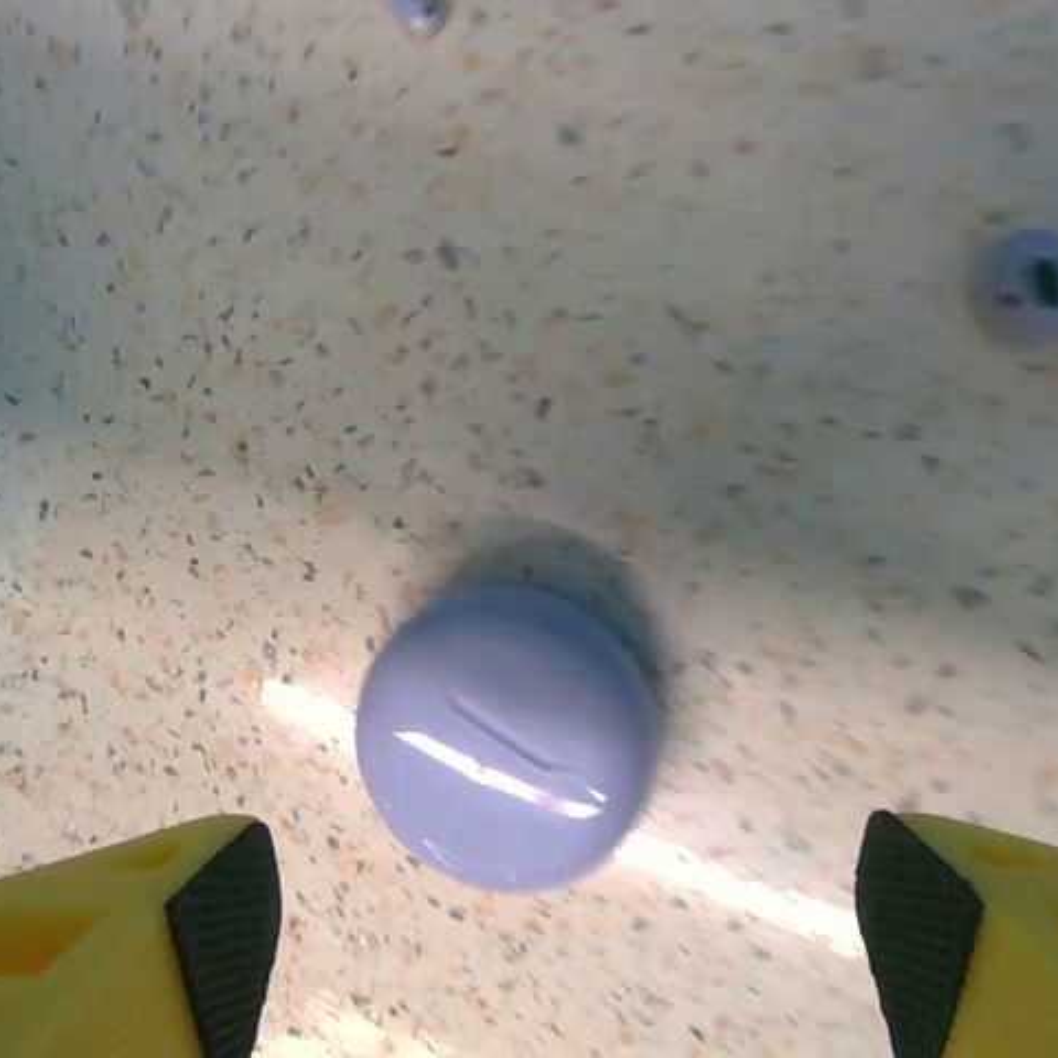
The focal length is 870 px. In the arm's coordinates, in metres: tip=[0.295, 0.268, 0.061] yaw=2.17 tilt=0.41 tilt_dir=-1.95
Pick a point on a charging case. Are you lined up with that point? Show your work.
Charging case: at (510, 735)
Where the gripper would land: (620, 746)
Gap right in the image ≈ -0.016 m
Gap up in the image ≈ 0.001 m
Image right, in the arm's axes = (cos(yaw), sin(yaw)) = (cos(2.17), sin(2.17)) = (-0.564, 0.826)
Image up, in the arm's axes = (-sin(yaw), cos(yaw)) = (-0.826, -0.564)
Move = gap right × image right + gap up × image up = -0.016 × (-0.564, 0.826) + 0.001 × (-0.826, -0.564) = (0.008, -0.014) m
Target = tip + move = (0.295, 0.268) + (0.008, -0.014) = (0.303, 0.254) m
Distance to move = √(0.008² + (-0.014)²) = 0.016 m
Lined up (within 0.02 m)? 0.016 < 0.02, so yes
